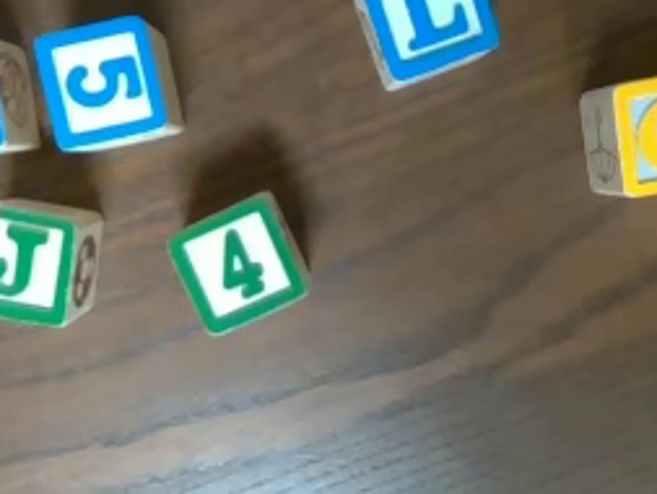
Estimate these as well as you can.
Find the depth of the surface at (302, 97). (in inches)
10.0
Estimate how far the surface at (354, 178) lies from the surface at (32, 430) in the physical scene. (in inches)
5.1
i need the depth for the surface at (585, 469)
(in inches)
10.5
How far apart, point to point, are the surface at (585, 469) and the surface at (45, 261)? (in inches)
7.0
